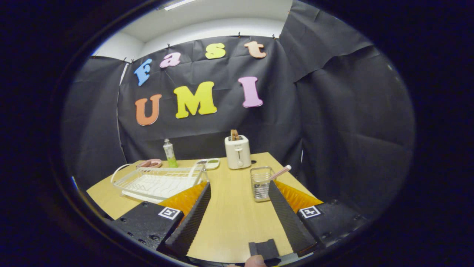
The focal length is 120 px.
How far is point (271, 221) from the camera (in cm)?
20.7
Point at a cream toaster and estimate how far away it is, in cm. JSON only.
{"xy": [237, 148], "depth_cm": 57.1}
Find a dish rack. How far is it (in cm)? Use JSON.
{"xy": [150, 184], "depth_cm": 38.2}
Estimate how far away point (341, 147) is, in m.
0.51
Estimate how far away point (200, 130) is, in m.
0.87
